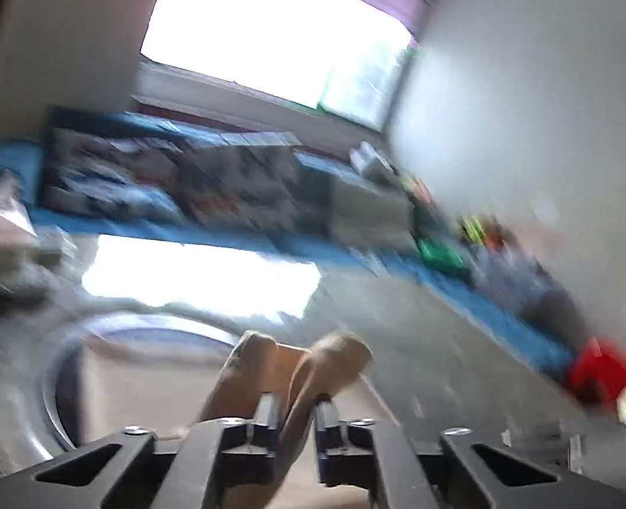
Q1. Estimate how far from the lens the point at x=488, y=62 is. A rough figure will do. Don't use digits.
A1. Ten feet

Q2. Depth to the point at x=480, y=3, please. A rough figure will do. Don't use digits.
A2. Ten feet

Q3. Estimate how far the point at x=480, y=3 lies from the point at x=560, y=142 in the physical scene. A rough figure will do. Don't use digits.
A3. Five feet

Q4. Quick one: depth of the point at x=266, y=311? A rough figure will do. Don't use digits.
A4. Two feet

Q5. Depth of the point at x=591, y=223 from the viewer? A rough figure will do. Don't use digits.
A5. Seven feet

